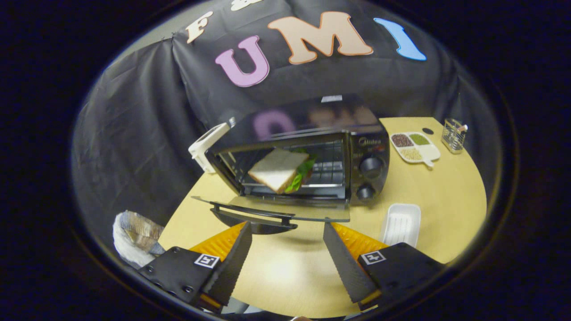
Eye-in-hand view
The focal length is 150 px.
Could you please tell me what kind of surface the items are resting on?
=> They are resting on a light tan table with a dark cloth hung behind it.
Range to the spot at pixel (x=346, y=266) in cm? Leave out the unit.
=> 6.8
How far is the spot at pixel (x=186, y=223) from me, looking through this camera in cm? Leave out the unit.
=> 40.0
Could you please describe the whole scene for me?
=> A black toaster oven with its door open sits on a light-coloured table, and a sandwich with something green in it is inside. Around it are a white tray, a divided white dish with different contents and a clear container. Colourful letters hang on a dark cloth behind, and two gripper fingers with orange parts reach in from the bottom.
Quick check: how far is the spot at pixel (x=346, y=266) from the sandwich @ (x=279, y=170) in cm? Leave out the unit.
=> 23.9
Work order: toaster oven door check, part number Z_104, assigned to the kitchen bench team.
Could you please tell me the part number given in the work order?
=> Z_104
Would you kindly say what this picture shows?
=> A wide-angle view from a gripper shows an open toaster oven with a sandwich inside, standing on a table.
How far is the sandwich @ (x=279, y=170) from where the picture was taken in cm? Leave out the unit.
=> 29.0
